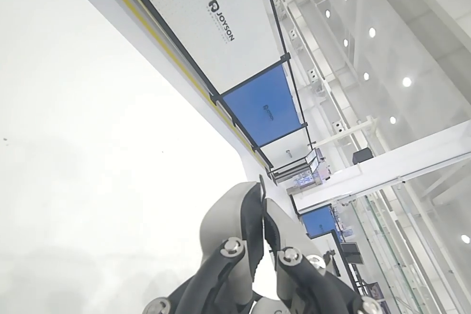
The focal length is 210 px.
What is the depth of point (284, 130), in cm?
282.1
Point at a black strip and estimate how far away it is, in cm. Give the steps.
Pixel: (285, 58)
Opposite edges: (223, 96), (289, 55)
Size in the image = √((289 − 223)² + (96 − 55)²) = 78 px
Actual size ≈ 75.3 cm
Depth = focal length × actual size ÷ size in the image = 210 × 75.3 ÷ 78 = 202.7 cm
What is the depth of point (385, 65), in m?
3.509
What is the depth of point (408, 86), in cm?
321.5
